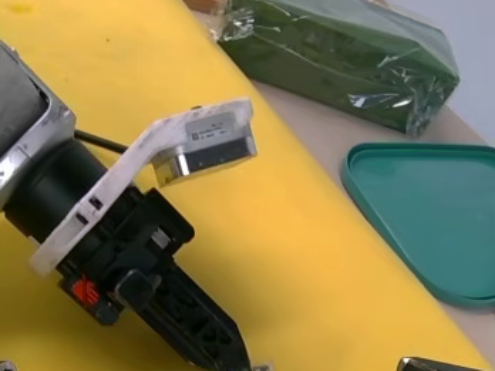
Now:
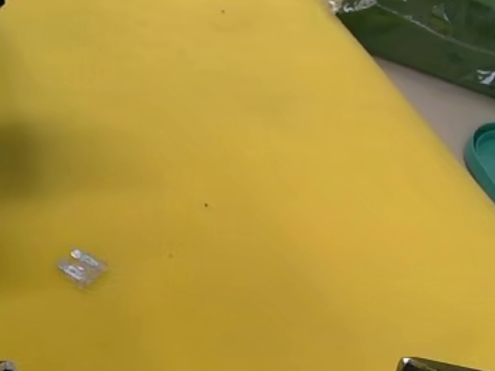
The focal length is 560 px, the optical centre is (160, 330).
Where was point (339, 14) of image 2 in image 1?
[220, 42]
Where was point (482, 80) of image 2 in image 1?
[354, 103]
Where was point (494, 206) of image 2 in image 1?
[365, 222]
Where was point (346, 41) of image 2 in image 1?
[227, 68]
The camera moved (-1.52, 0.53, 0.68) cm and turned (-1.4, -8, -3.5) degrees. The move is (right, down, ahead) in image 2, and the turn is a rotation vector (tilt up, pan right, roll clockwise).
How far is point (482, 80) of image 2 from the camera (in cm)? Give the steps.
Match in image 1: (354, 103)
Lens distortion: too large to triangulate
Estimated depth ~ 50.1 cm
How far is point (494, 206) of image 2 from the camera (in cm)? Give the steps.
Match in image 1: (365, 222)
Lens distortion: too large to triangulate
Estimated depth ~ 36.1 cm
